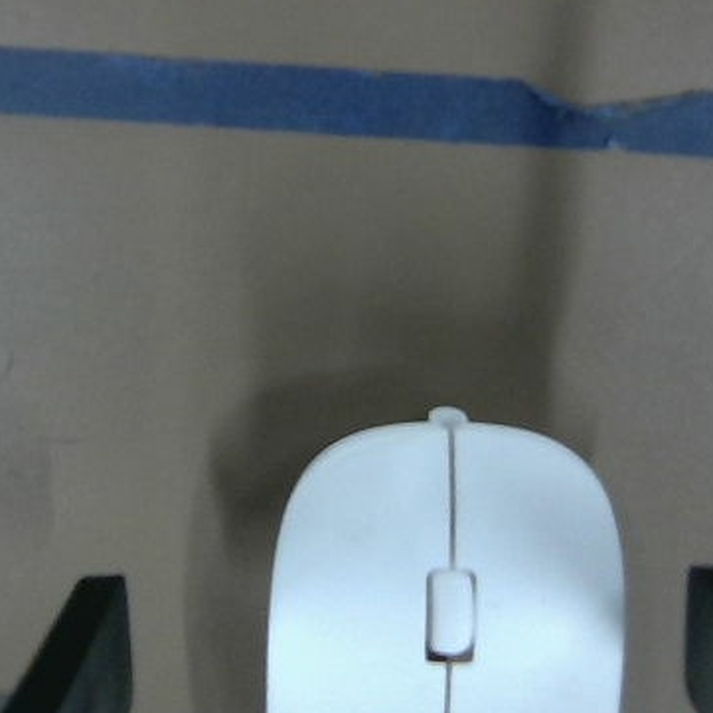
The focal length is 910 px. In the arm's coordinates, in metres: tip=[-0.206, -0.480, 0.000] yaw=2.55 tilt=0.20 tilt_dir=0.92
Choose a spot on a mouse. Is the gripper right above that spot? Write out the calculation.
Mouse: pixel (447, 550)
Going straight down, the gripper lands at: (403, 597)
Offset right in the image: about 0.005 m
Offset up in the image: about 0.021 m
Image right, in the arm's axes = (cos(yaw), sin(yaw)) = (cos(2.55), sin(2.55)) = (-0.830, 0.558)
Image up, in the arm's axes = (-sin(yaw), cos(yaw)) = (-0.558, -0.830)
Move = offset right * image right + offset up * image up = 0.005 * (-0.830, 0.558) + 0.021 * (-0.558, -0.830) = (-0.016, -0.015) m
Target = tip + move = (-0.206, -0.480) + (-0.016, -0.015) = (-0.222, -0.495) m
Distance to move = sqrt((-0.016)^2 + (-0.015)^2) = 0.022 m
Lined up (within 0.02 m)? 0.022 >= 0.02, so no
